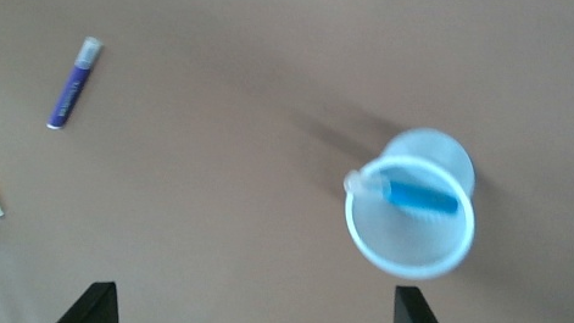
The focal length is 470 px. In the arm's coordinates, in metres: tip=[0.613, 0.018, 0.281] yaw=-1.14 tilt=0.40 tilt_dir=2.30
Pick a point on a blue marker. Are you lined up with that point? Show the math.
Blue marker: at (89, 50)
Where the gripper would land: (394, 124)
Offset right in the image: about -0.341 m
Offset up in the image: about 0.059 m
Image right, in the arm's axes = (cos(yaw), sin(yaw)) = (cos(-1.14), sin(-1.14)) = (0.418, -0.909)
Image up, in the arm's axes = (-sin(yaw), cos(yaw)) = (0.909, 0.418)
Move = offset right * image right + offset up * image up = -0.341 * (0.418, -0.909) + 0.059 * (0.909, 0.418) = (-0.089, 0.335) m
Goal = tip + move = (0.613, 0.018) + (-0.089, 0.335) = (0.524, 0.353) m
Distance to move = sqrt((-0.089)^2 + 0.335^2) = 0.347 m
Lined up (within 0.02 m)? 0.347 >= 0.02, so no
